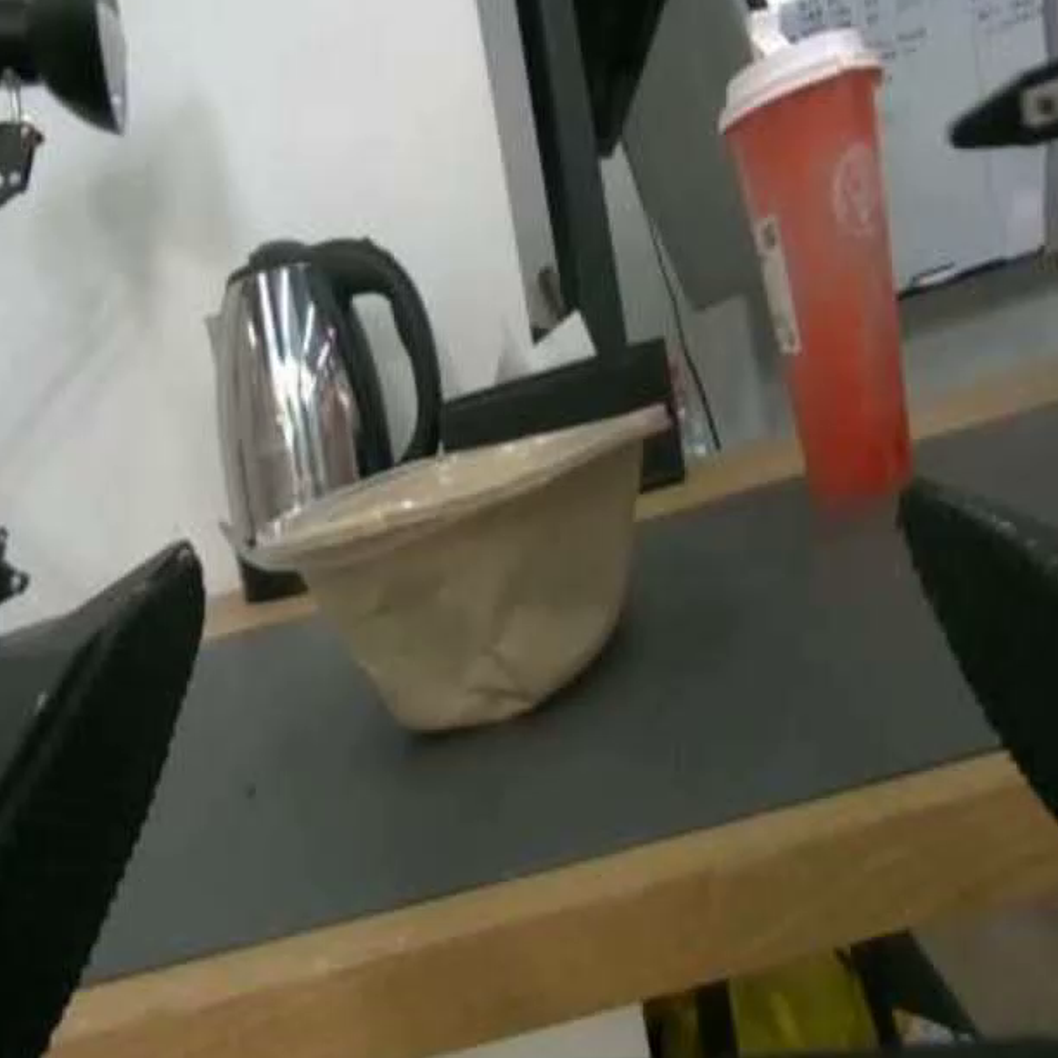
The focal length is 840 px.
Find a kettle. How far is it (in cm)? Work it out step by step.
Position in the image: (301, 403)
Edges: (219, 399), (439, 381)
Span in the image = √((439 - 219)² + (399 - 381)²) = 221 px
Real span ≈ 19.6 cm
Depth = focal length · real span / span in the image = 840 · 19.6 / 221 = 74.5 cm
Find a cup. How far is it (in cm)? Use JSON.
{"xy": [803, 127], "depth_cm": 44.3}
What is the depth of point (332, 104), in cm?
85.5
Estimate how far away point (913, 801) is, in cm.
18.7
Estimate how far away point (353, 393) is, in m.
0.761
